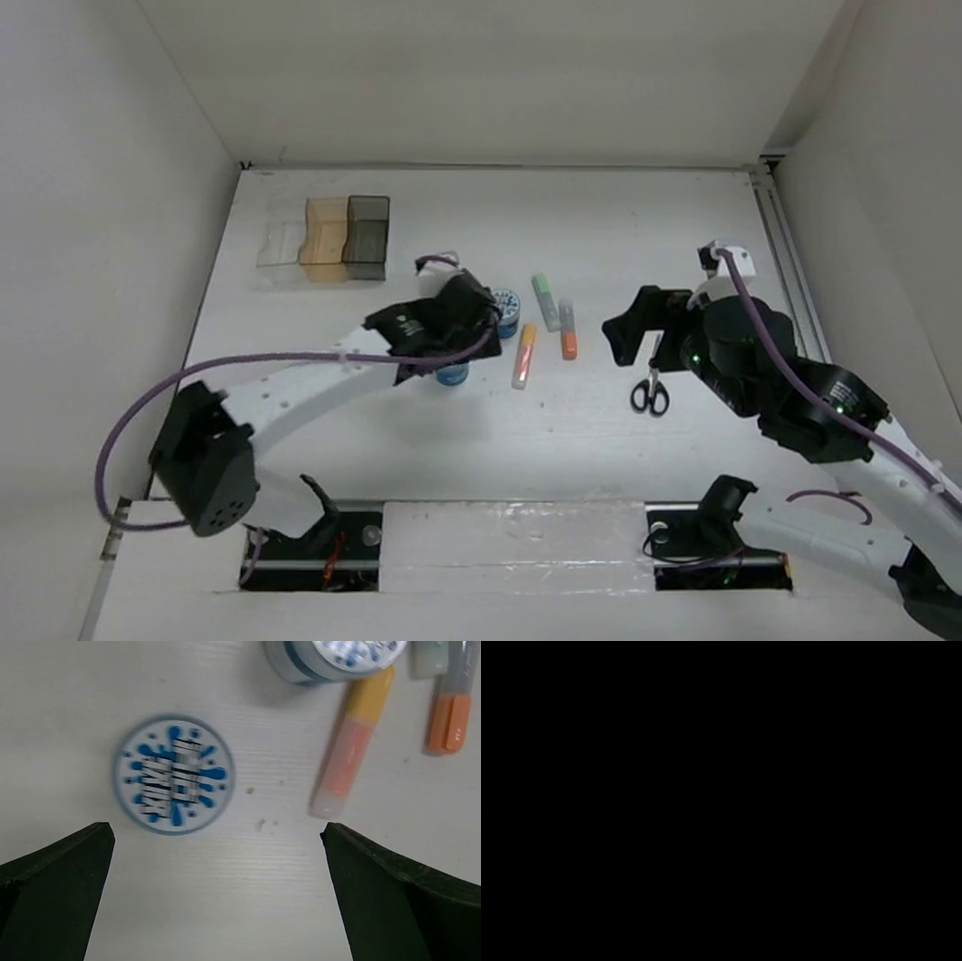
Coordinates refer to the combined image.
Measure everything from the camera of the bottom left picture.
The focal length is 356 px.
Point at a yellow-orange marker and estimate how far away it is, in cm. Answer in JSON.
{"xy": [348, 741], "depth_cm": 25.8}
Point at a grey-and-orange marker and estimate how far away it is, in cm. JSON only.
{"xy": [455, 672], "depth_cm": 26.5}
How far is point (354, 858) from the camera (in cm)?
11.6
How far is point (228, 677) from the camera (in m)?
0.245
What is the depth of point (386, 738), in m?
0.276
